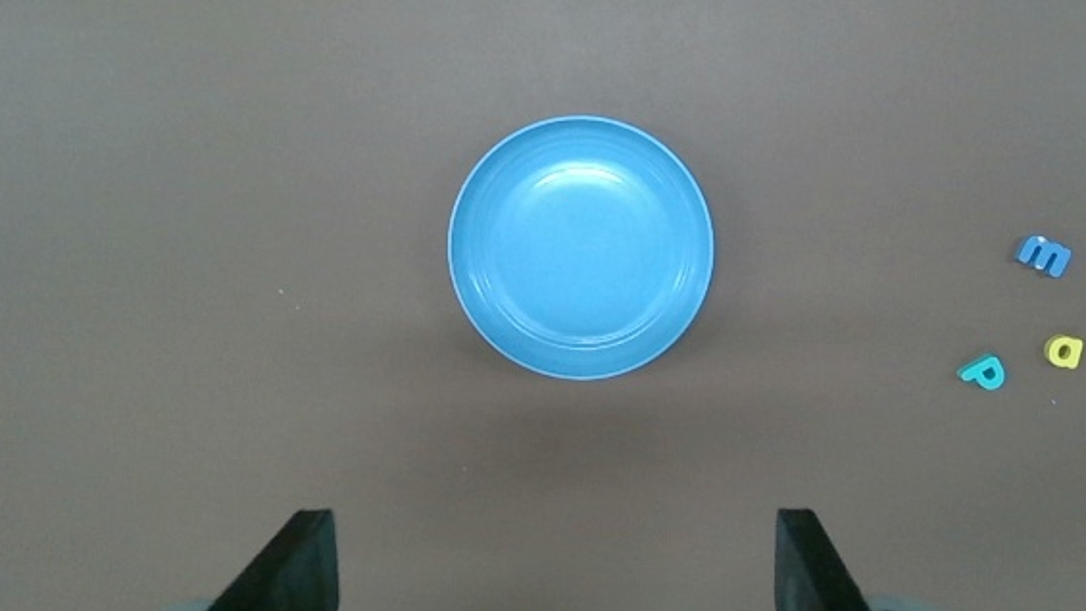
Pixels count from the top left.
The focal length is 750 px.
width check, the blue plate at [581, 250] vs 8.5 cm: is it wider
Answer yes or no.
Yes
What's the depth to the blue plate at [581, 250]?
57.5 cm
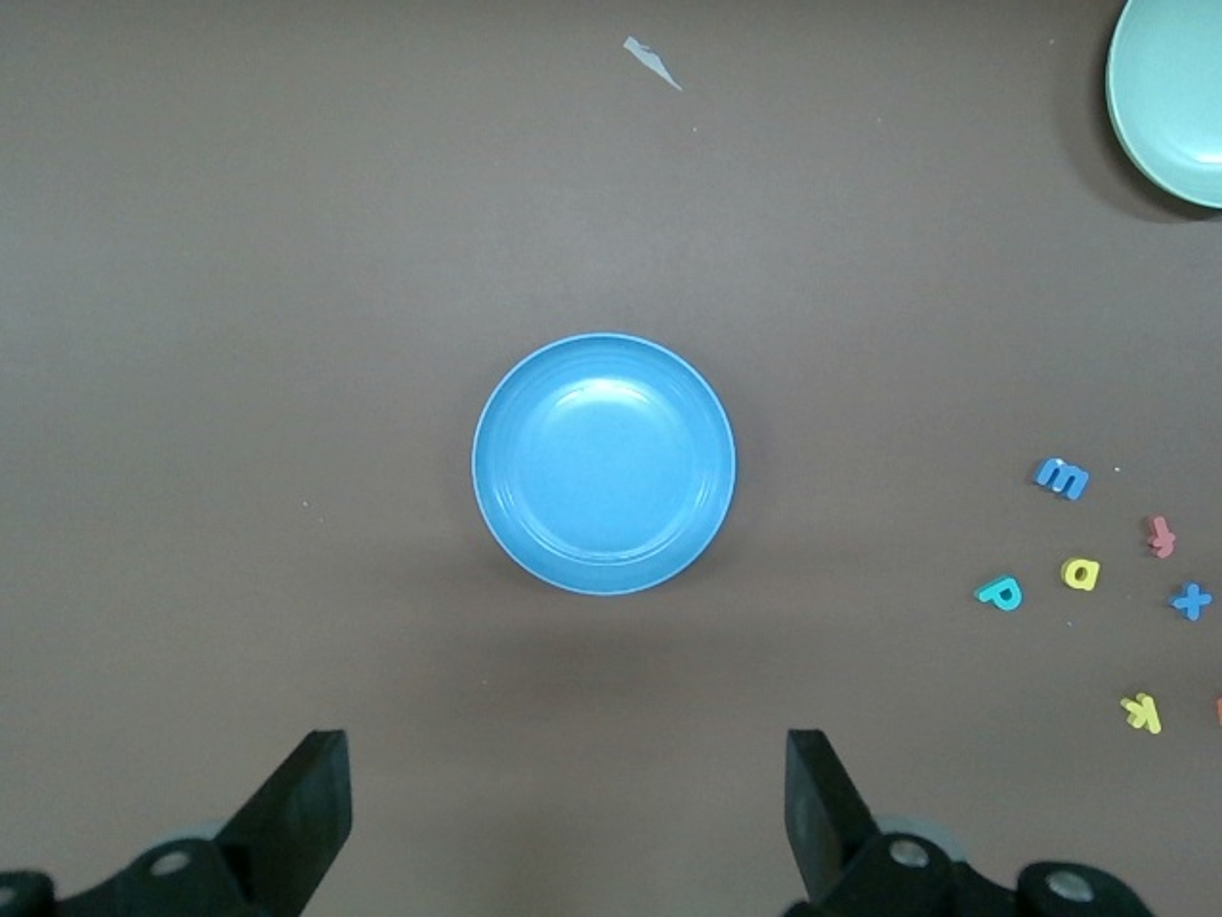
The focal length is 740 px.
What's the depth to the blue plate at [604, 440]?
57.4 cm
